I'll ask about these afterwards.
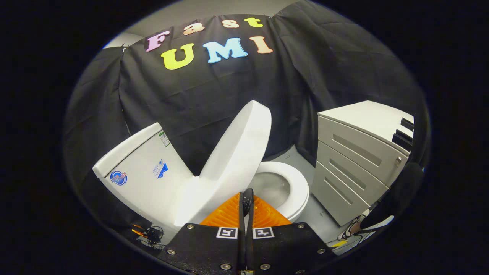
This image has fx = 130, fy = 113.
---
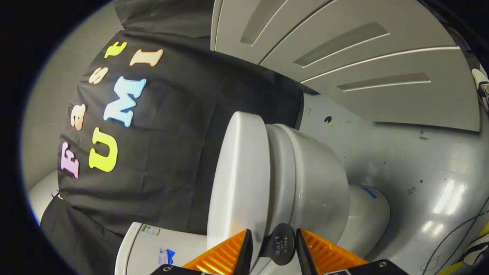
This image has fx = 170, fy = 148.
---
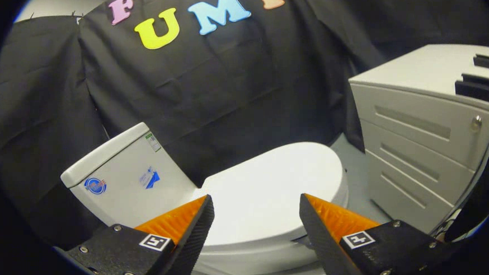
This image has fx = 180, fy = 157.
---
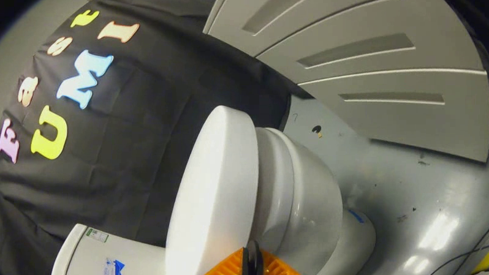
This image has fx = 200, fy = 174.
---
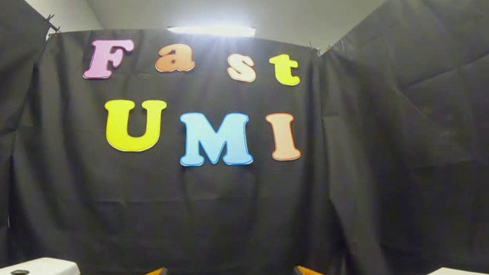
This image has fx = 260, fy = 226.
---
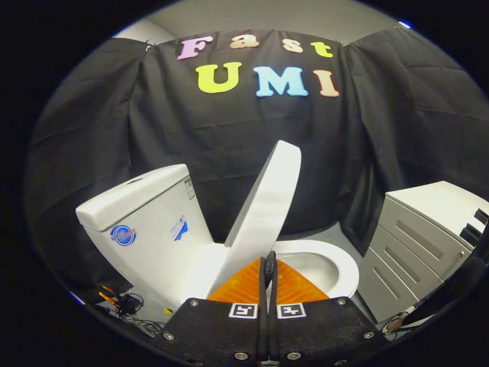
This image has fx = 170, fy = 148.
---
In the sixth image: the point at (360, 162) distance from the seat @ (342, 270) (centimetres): 91.5
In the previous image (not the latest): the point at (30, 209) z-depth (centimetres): 83.4
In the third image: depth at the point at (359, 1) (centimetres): 50.7
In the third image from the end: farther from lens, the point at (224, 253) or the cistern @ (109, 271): cistern @ (109, 271)
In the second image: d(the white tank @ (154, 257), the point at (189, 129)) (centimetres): 79.2
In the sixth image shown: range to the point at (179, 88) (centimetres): 92.1
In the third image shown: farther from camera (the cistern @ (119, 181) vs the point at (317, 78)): point at (317, 78)
